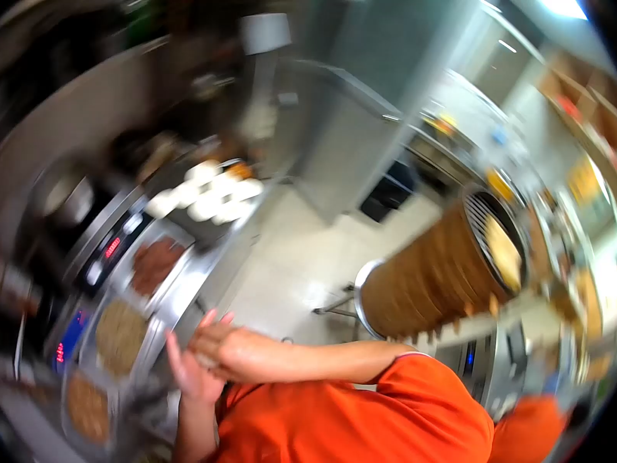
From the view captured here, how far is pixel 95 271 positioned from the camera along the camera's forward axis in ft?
1.698

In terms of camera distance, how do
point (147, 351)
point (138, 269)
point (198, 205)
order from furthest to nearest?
1. point (198, 205)
2. point (138, 269)
3. point (147, 351)

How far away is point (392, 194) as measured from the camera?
6.103ft

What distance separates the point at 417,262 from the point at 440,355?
1.266m

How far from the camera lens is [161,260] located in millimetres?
656

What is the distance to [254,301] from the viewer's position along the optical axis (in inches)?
56.98

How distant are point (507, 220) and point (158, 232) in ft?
4.471

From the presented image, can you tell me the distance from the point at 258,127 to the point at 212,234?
439 mm

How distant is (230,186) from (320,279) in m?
1.084

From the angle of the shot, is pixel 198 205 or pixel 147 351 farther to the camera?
pixel 198 205

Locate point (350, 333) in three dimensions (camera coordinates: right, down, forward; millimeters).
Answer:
(287, 680, 1473)

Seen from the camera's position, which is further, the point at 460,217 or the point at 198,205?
the point at 198,205

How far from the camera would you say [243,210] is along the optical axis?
0.818m

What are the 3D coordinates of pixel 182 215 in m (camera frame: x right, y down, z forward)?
(-0.434, -0.055, 0.741)

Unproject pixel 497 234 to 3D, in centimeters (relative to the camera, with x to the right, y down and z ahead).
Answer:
(67.4, 1.6, 64.6)

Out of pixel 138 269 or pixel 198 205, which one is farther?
pixel 198 205

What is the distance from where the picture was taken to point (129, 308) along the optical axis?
56.3 cm

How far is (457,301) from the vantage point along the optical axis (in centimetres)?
67.2

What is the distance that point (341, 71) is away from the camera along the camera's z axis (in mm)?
1115

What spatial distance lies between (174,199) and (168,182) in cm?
10.8

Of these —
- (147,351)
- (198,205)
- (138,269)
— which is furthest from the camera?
(198,205)

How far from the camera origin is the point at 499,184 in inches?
71.58

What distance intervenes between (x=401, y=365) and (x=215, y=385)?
0.989 feet
